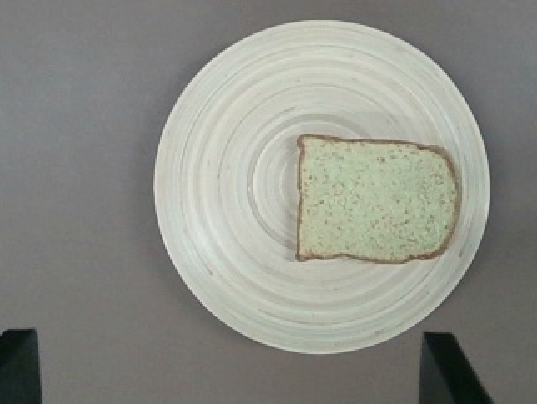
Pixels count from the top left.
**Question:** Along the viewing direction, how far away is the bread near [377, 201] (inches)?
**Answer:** 23.0 inches

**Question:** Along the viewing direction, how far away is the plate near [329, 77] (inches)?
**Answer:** 23.5 inches

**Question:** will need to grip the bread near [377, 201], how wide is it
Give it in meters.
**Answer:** 0.143 meters

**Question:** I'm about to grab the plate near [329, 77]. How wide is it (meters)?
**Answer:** 0.302 meters

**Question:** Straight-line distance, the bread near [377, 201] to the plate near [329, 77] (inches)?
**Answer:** 4.8 inches

